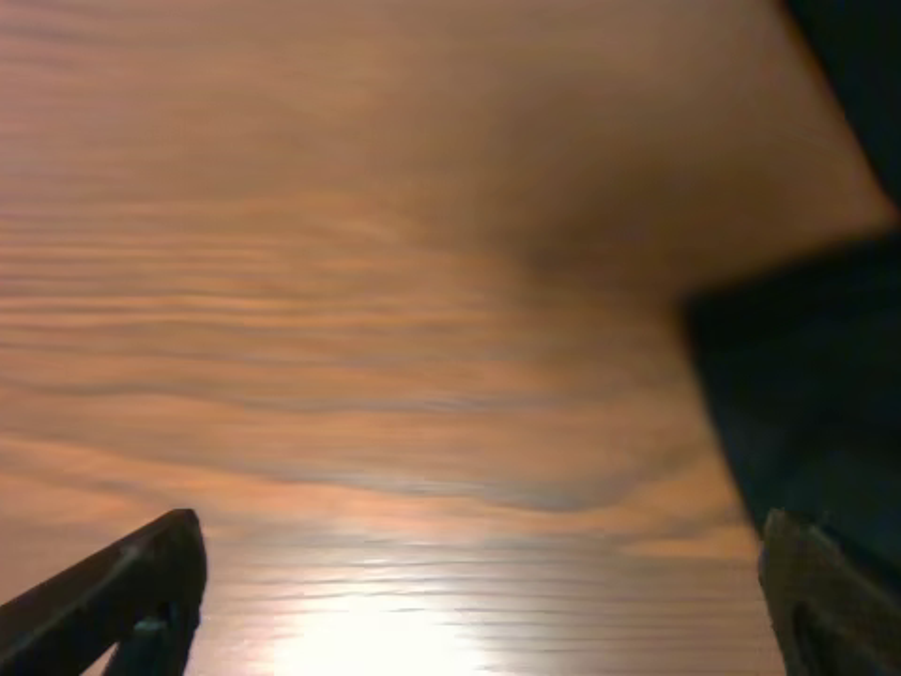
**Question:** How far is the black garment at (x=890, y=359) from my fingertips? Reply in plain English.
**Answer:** The fingertips are 17.5 centimetres from the black garment.

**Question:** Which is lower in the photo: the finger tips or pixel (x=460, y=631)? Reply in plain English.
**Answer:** Pixel (x=460, y=631) is lower in the photo.

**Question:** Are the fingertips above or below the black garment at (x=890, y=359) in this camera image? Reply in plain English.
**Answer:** In the camera image, the fingertips are below the black garment at (x=890, y=359).

